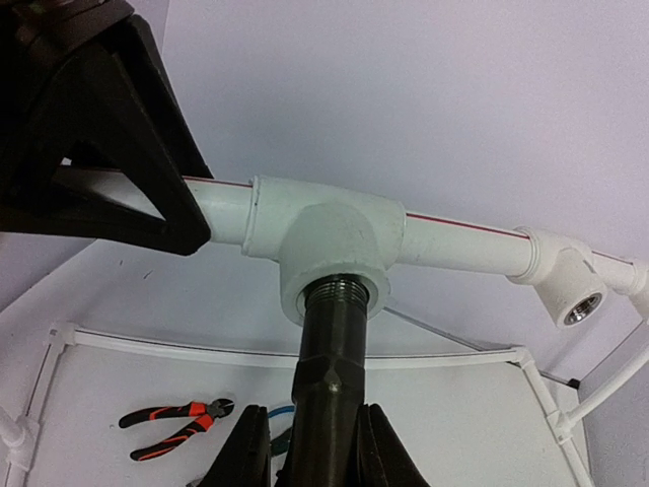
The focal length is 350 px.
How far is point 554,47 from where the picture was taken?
383 mm

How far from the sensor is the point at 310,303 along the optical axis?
0.105m

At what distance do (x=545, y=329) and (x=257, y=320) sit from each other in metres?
0.595

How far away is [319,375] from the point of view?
84 millimetres

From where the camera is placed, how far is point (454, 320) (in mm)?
683

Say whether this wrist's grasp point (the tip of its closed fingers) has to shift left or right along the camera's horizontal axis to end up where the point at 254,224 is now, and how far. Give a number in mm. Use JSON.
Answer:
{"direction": "left", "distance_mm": 22}

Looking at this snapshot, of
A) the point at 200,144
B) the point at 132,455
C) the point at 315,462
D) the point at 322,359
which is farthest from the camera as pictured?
the point at 200,144

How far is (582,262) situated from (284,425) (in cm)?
42.0

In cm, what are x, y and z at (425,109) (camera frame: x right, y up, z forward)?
(17.1, 21.3, 50.4)

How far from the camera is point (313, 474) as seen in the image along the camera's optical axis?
6.6 cm

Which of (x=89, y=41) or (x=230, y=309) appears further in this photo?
(x=230, y=309)

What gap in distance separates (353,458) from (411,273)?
0.619 m

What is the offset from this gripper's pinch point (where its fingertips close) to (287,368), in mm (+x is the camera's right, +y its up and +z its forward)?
(-46, -143, 429)

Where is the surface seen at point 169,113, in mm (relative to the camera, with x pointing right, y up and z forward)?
(-57, 51, 121)

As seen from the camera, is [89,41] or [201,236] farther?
[201,236]

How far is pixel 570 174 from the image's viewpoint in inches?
18.43

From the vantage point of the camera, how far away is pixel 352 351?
9.1cm

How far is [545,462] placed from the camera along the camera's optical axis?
1.493 feet

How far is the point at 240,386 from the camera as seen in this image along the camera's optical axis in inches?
18.68

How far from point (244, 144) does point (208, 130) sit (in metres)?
0.085

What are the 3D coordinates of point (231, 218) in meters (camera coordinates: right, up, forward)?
(-0.031, 0.009, 0.124)

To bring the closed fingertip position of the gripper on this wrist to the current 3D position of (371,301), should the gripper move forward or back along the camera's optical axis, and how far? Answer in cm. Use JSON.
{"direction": "forward", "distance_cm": 2.2}

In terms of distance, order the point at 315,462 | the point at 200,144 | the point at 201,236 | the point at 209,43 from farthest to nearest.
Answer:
the point at 200,144 > the point at 209,43 > the point at 201,236 > the point at 315,462

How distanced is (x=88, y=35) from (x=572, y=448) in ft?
2.649

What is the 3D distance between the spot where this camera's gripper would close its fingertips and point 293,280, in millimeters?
44

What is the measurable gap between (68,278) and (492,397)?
81.6cm
